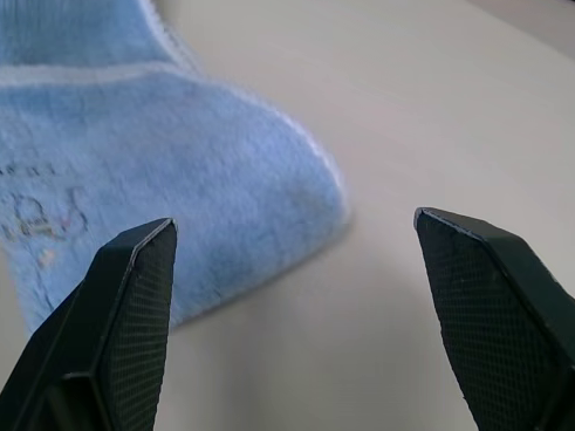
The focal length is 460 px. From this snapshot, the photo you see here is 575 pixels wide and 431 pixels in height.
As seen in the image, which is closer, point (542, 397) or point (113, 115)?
point (542, 397)

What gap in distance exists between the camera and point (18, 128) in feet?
0.593

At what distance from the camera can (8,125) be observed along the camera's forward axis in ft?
0.590

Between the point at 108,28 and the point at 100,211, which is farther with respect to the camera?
the point at 108,28

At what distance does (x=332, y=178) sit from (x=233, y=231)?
0.050 m

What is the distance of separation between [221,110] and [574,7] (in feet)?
1.403

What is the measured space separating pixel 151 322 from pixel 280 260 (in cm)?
8.9

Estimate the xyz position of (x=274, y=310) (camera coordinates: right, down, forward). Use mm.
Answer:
(-5, 32, 156)

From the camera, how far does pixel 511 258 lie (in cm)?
7.5

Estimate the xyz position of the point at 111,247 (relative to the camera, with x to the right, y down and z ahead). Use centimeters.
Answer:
(-3.0, 0.5, 7.6)

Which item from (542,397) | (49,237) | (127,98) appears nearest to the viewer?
(542,397)

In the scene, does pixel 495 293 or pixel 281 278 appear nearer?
pixel 495 293

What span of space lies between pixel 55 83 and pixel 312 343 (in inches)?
6.22

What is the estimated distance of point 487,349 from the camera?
0.075 metres

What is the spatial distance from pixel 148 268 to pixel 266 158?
115 mm

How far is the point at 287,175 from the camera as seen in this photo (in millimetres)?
185

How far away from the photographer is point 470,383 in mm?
81

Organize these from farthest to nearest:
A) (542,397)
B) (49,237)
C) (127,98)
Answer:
(127,98) → (49,237) → (542,397)

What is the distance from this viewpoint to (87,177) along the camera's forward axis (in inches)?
6.61

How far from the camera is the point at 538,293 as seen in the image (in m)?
0.069

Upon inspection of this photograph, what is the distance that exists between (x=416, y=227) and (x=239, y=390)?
0.068m

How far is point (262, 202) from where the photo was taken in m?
0.175

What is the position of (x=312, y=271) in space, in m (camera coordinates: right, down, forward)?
(0.009, 0.020, 0.170)
